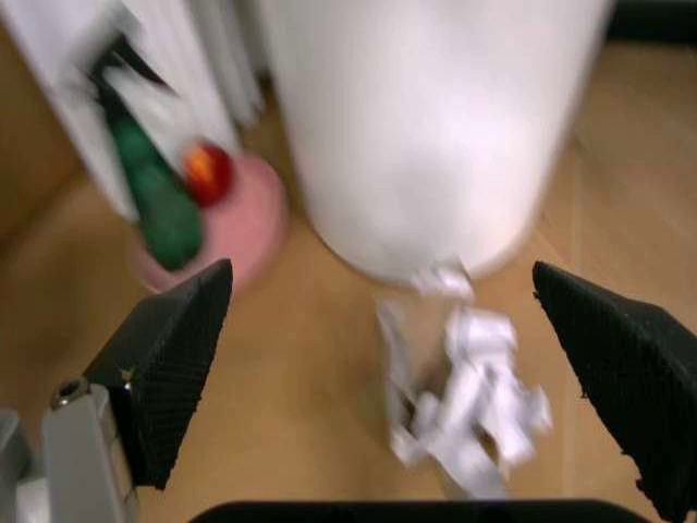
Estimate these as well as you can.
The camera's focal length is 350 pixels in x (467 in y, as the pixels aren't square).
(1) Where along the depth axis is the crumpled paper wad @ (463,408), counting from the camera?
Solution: 11.2 inches.
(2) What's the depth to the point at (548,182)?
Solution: 17.0 inches.
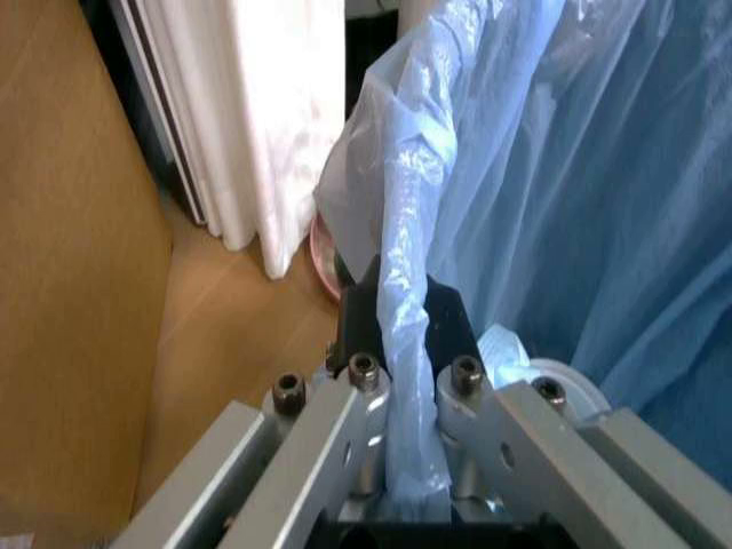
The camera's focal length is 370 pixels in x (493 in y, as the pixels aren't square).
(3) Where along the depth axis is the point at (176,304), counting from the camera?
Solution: 21.8 inches.
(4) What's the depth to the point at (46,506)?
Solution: 12.0 inches.
